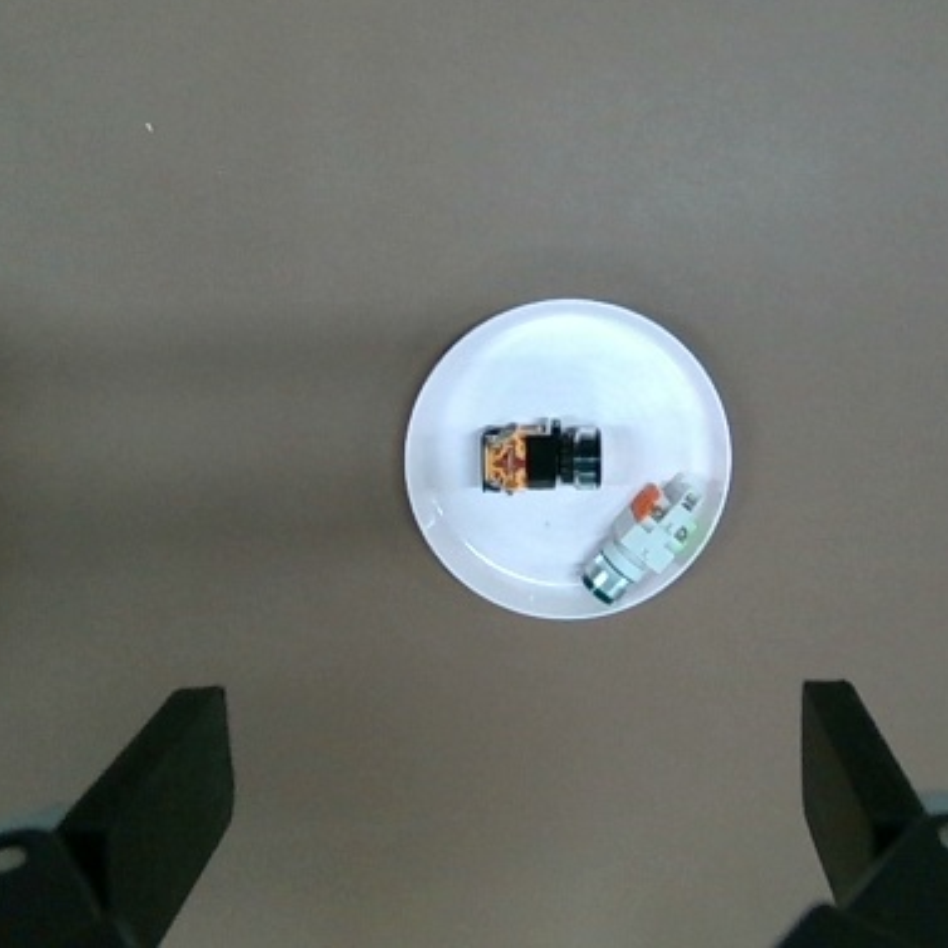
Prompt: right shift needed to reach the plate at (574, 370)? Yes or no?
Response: yes

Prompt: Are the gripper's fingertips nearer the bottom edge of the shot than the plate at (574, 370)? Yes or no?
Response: yes

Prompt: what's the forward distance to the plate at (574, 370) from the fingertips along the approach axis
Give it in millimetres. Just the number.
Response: 398

